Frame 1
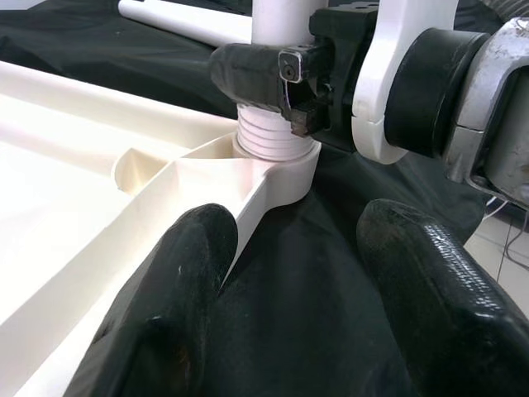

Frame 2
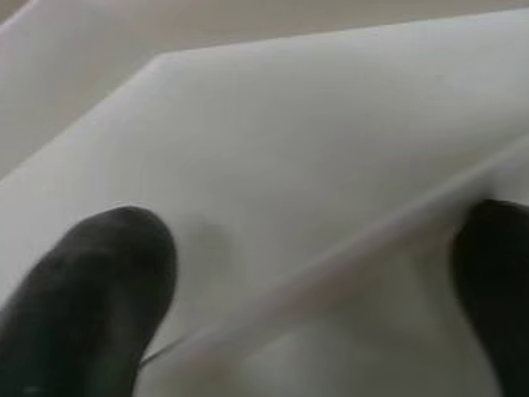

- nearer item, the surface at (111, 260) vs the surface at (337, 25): the surface at (111, 260)
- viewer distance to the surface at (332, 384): 11 centimetres
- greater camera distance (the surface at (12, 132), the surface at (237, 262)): the surface at (12, 132)
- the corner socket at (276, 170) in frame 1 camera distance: 21 centimetres
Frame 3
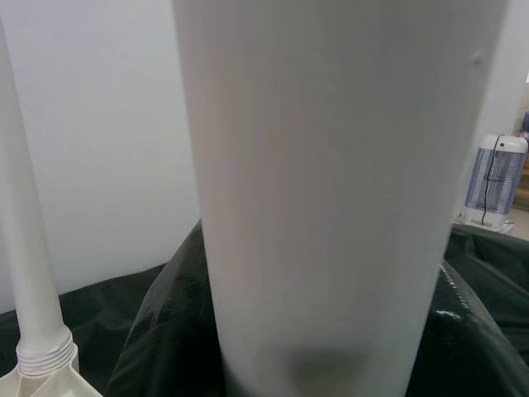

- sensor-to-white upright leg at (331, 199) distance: 5 centimetres
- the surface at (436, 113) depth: 5 centimetres
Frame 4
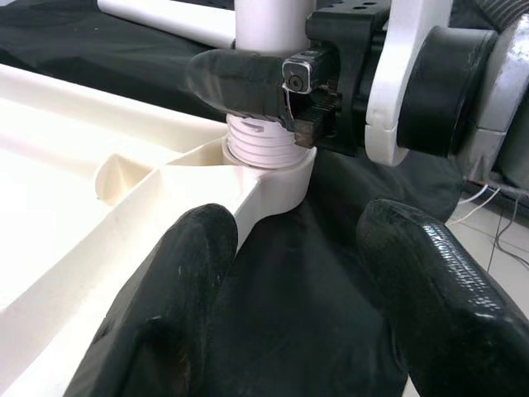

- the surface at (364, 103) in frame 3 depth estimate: 5 centimetres
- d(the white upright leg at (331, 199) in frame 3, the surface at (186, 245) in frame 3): 3 centimetres
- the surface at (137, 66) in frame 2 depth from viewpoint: 14 centimetres
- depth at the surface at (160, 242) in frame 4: 8 centimetres
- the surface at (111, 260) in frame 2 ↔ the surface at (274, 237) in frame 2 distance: 4 centimetres
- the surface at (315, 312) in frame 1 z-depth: 19 centimetres
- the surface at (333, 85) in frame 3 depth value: 5 centimetres
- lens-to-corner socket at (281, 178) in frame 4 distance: 21 centimetres
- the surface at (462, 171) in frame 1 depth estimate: 11 centimetres
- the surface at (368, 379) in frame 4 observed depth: 16 centimetres
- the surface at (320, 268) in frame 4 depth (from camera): 21 centimetres
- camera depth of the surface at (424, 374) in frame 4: 6 centimetres
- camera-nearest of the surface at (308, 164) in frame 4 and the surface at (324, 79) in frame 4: the surface at (324, 79) in frame 4
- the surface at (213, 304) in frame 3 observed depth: 6 centimetres
